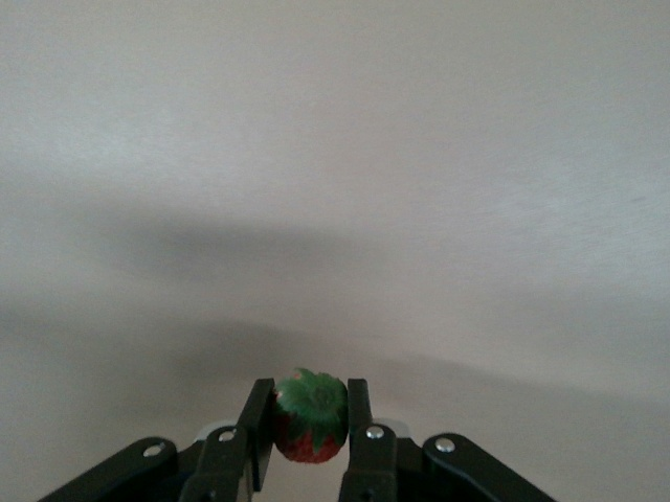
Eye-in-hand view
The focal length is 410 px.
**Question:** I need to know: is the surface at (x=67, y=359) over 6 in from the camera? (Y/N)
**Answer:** Y.

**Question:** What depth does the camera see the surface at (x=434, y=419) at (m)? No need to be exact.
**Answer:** 0.23 m.

